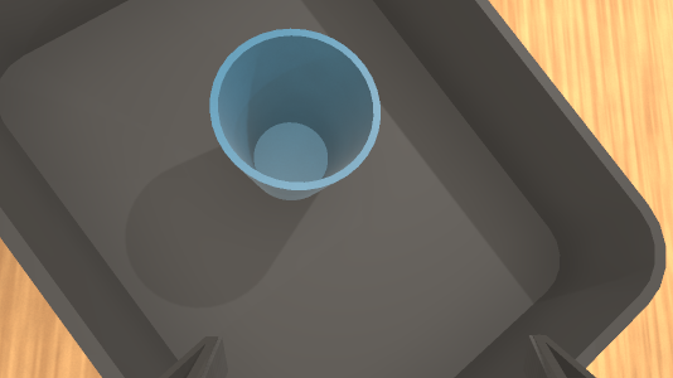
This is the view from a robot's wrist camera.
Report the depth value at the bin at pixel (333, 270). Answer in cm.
25.6 centimeters
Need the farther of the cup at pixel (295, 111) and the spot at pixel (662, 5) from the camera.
the spot at pixel (662, 5)
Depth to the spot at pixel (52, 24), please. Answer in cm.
25.1 centimeters
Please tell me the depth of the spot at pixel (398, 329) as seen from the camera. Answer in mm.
254 millimeters
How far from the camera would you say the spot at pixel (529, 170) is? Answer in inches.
10.2 inches
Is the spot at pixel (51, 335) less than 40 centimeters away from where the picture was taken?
yes
